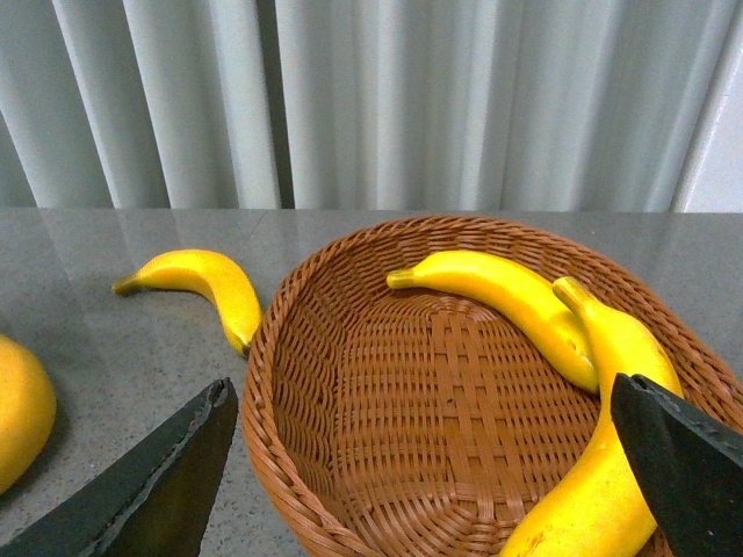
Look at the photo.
Operator: Given the gripper's current pointing direction, how far ahead of the fingertips is the long yellow banana at [491, 279]? Report lengths in cm. Number only.
Robot: 24.6
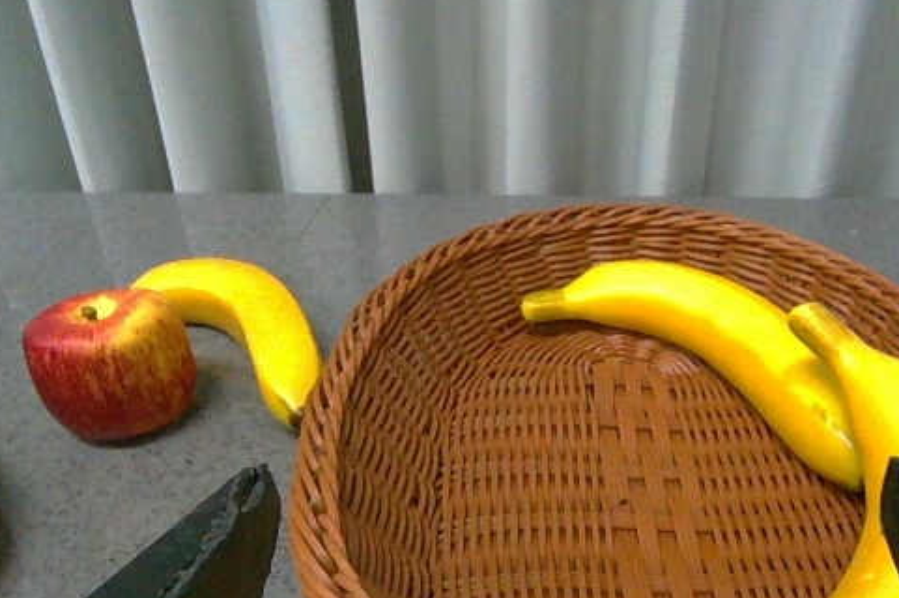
Operator: Given the gripper's current pointing direction, how far ahead of the fingertips is the brown wicker basket at [559, 542]? Report lengths in cm. Number only.
Robot: 12.3
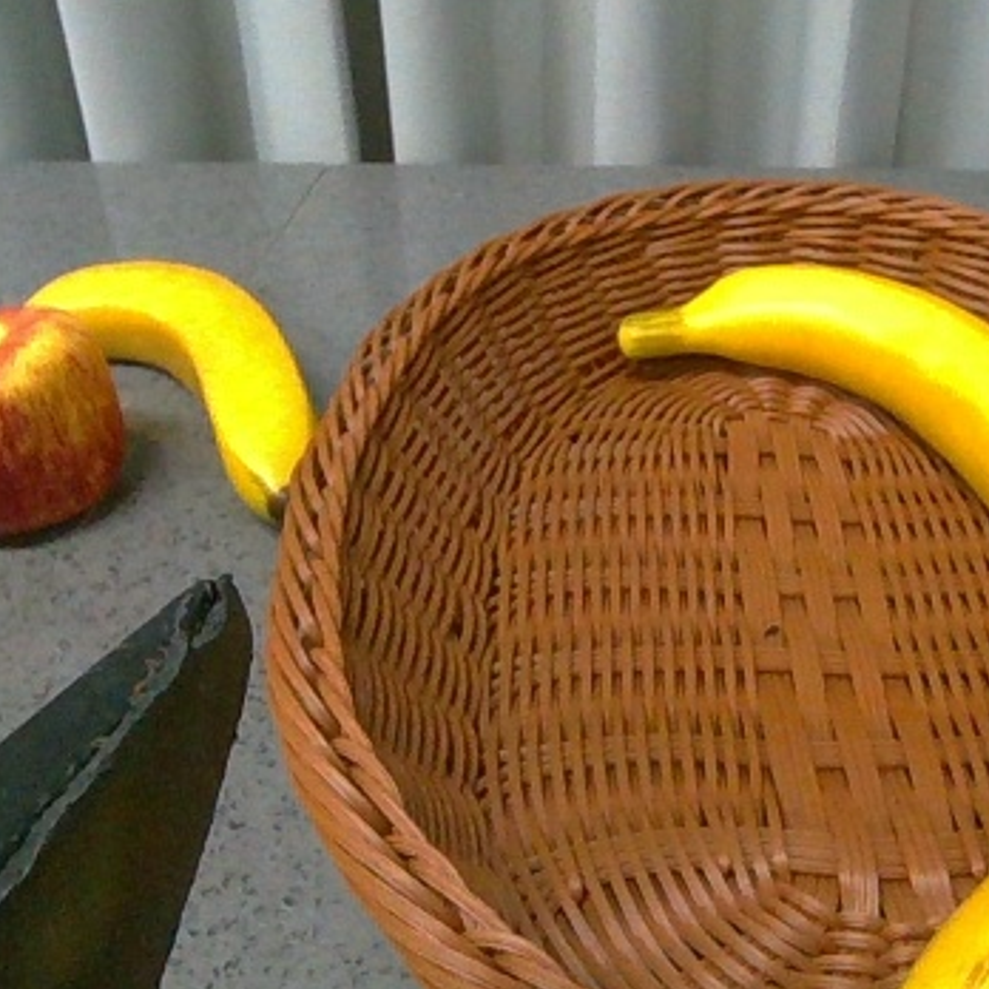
Operator: Given the gripper's current pointing direction, how far ahead of the fingertips is the long yellow banana at [871, 333]? Report lengths in cm. Number only.
Robot: 24.7
